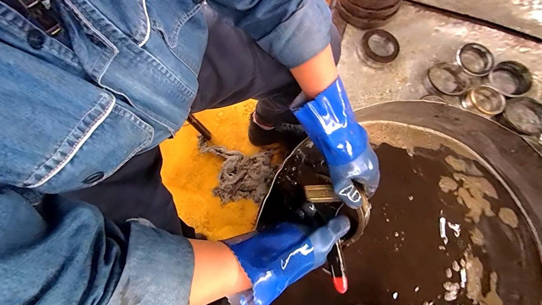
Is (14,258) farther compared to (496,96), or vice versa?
(496,96)

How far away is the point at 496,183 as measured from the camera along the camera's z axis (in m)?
0.471

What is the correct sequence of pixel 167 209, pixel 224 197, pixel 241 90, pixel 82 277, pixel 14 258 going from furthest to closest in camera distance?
pixel 224 197
pixel 241 90
pixel 167 209
pixel 82 277
pixel 14 258

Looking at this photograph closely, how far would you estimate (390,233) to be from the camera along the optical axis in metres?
0.449

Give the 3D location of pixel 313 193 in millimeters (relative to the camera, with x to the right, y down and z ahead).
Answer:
(74, 70, 411)

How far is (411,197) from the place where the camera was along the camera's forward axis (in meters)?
0.469

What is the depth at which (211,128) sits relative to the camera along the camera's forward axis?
0.814 metres

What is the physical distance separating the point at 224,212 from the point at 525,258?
0.684m

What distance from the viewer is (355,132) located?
336 millimetres

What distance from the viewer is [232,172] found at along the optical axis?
2.445 feet

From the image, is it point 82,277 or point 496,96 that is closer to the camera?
point 82,277

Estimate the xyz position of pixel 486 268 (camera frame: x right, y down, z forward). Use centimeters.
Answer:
(39.0, 21.0, 43.0)

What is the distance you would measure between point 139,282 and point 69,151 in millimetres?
127

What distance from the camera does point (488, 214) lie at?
45.8 cm

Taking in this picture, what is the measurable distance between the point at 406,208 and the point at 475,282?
162 millimetres

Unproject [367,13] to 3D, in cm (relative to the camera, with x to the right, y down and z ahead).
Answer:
(34.4, -49.2, 84.4)

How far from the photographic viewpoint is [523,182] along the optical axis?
437mm

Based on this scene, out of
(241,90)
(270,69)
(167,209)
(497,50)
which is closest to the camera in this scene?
(167,209)

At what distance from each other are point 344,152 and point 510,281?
0.403m

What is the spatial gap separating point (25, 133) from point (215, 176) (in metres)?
0.623

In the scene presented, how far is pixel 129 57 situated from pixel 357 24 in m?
0.893

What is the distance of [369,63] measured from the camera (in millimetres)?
852

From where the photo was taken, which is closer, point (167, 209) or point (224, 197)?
point (167, 209)
